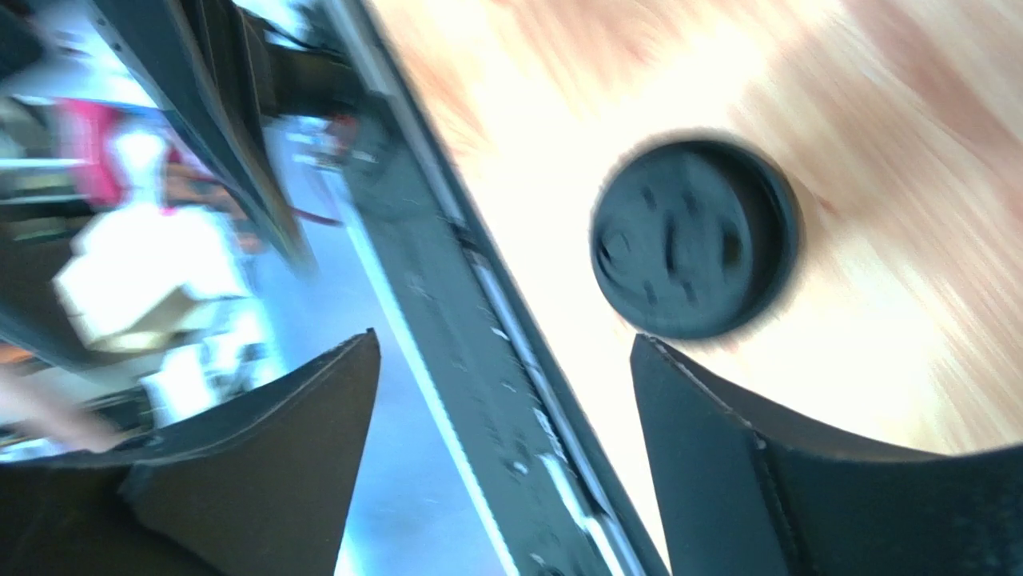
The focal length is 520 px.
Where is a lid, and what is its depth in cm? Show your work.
Pixel: (694, 238)
Endpoints: (591, 238), (800, 238)
Span in the image = 800 − 591 = 209 px
Physical span ≈ 7.8 cm
Distance from the camera = focal length × physical span / span in the image = 520 × 7.8 / 209 = 19.4 cm
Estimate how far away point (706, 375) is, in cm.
10.7
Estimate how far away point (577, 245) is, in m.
0.36
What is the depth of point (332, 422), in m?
0.11
